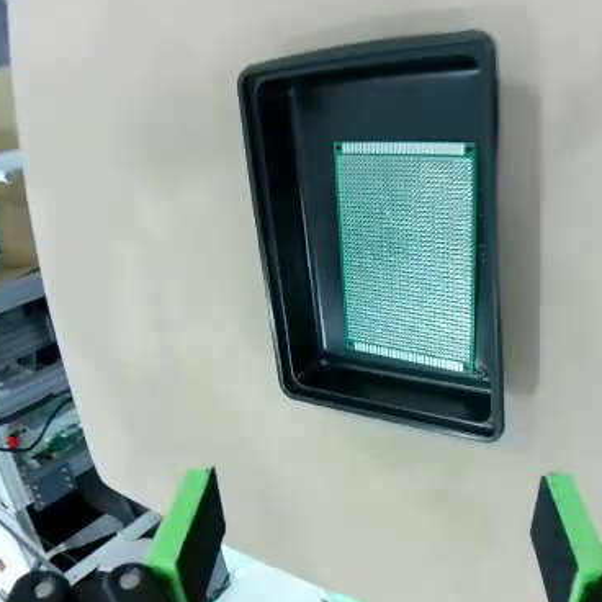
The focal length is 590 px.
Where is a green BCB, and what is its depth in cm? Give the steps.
Location: (406, 256)
Opposite edges: (405, 143), (405, 360)
Apparent size = 360 - 143 = 217 px
True size ≈ 11.8 cm
Distance = focal length * true size / apparent size = 590 * 11.8 / 217 = 32.1 cm
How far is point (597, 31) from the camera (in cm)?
21.7
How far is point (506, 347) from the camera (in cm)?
29.3
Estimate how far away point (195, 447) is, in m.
0.47
